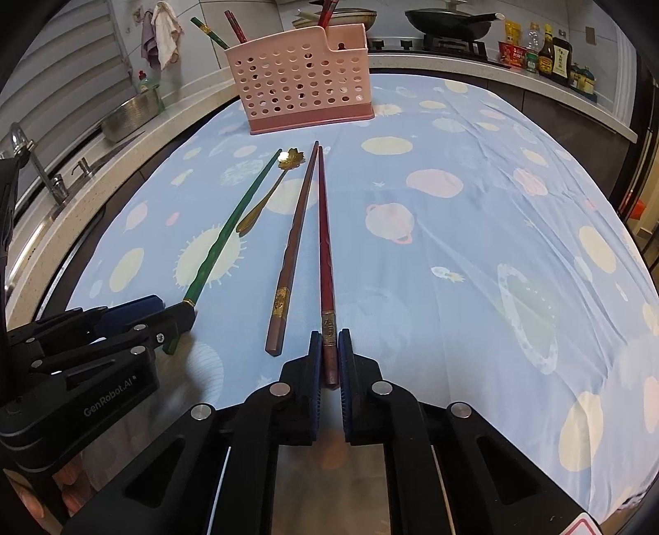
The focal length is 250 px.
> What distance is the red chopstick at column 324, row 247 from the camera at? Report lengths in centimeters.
16.4 centimeters
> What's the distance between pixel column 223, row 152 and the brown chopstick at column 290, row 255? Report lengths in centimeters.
23.9 centimeters
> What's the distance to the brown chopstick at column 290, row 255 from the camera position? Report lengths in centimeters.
16.4 centimeters
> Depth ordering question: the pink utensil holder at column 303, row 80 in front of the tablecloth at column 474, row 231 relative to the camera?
Nope
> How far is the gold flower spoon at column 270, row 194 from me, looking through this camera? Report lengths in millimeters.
214 millimeters
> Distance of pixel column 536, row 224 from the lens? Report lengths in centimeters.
15.0 centimeters
